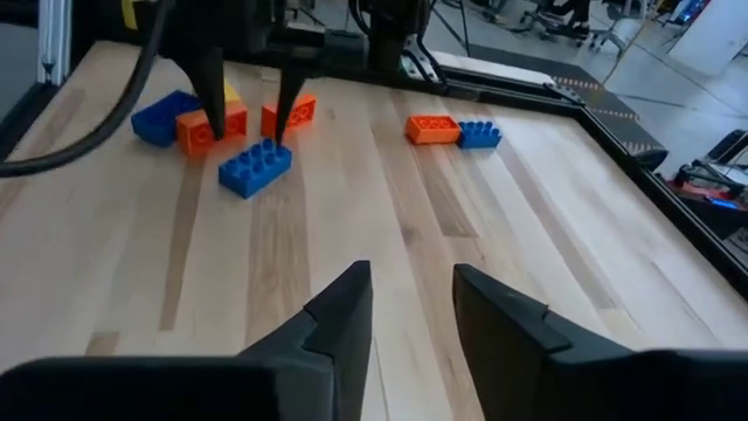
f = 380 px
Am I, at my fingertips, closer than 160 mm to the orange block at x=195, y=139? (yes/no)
No.
